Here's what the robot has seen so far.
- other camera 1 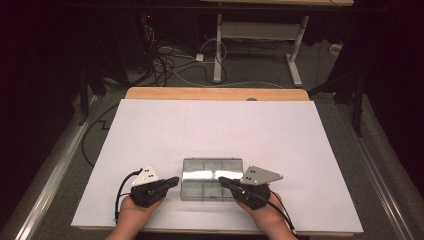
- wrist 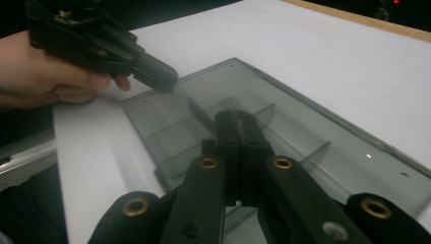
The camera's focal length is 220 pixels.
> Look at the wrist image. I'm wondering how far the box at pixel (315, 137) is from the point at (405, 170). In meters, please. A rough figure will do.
0.07 metres
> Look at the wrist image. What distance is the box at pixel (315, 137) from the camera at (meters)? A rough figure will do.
0.20 metres
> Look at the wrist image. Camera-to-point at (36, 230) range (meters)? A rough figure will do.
0.25 metres
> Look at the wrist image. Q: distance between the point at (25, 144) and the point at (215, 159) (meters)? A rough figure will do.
1.49 metres
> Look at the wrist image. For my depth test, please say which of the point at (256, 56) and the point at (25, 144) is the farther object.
The point at (25, 144)
